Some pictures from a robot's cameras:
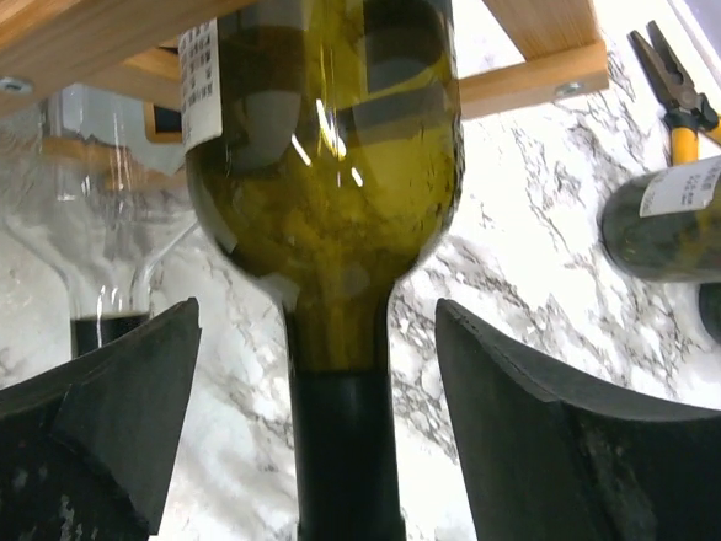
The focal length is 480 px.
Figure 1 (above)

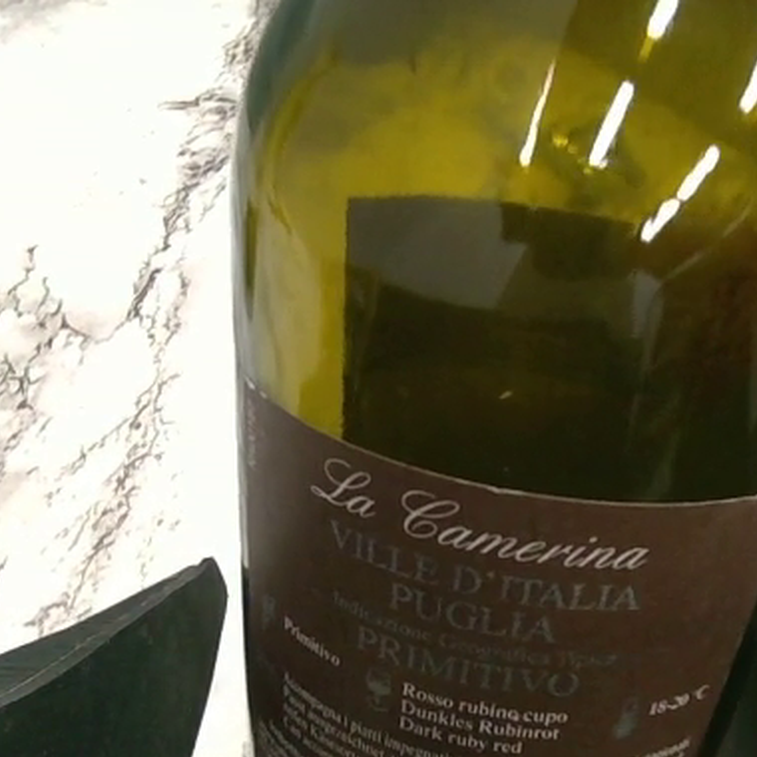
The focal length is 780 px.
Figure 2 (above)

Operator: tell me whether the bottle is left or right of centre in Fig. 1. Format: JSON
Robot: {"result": "right"}
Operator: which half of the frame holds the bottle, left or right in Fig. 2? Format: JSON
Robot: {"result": "right"}
